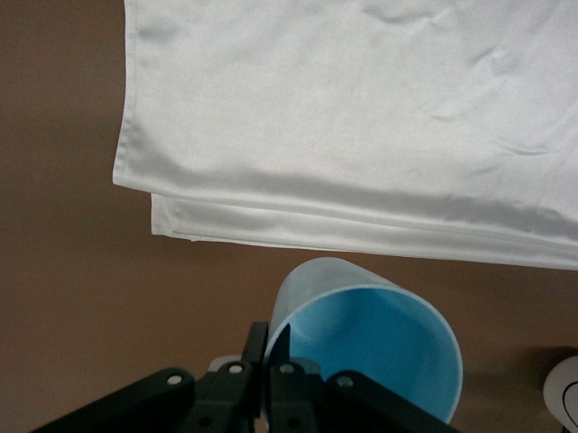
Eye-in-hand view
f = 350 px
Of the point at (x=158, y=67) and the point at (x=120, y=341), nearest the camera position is the point at (x=158, y=67).
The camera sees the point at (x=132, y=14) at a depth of 33 cm.
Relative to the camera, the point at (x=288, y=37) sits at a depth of 33 cm.
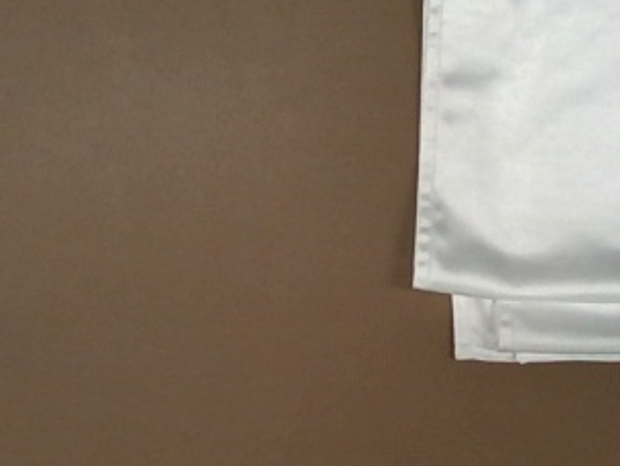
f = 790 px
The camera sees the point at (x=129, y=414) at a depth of 61 cm.
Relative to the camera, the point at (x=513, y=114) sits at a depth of 55 cm.
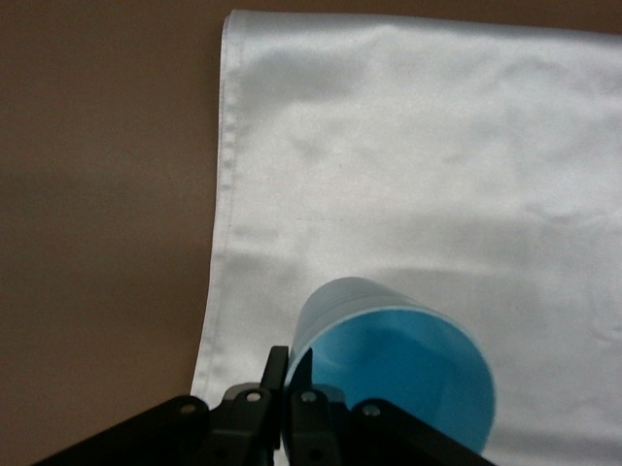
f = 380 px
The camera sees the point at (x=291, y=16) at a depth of 26 cm.
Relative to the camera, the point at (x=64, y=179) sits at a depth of 28 cm.
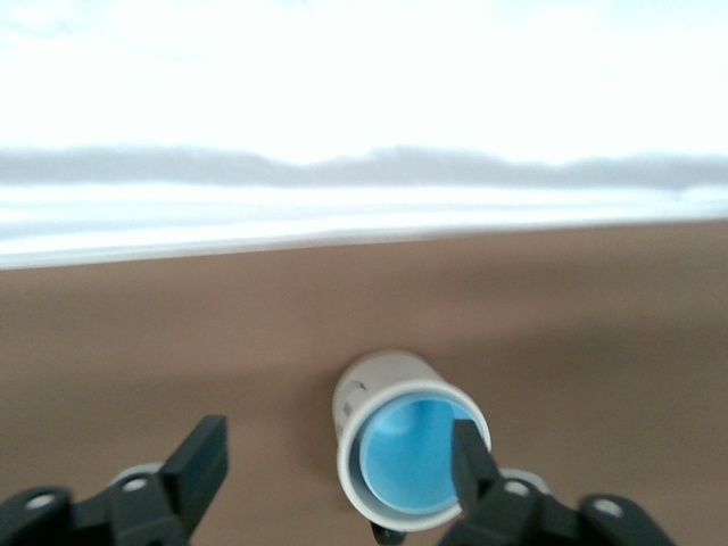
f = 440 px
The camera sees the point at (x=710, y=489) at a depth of 39 cm.
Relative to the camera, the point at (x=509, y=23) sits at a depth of 31 cm.
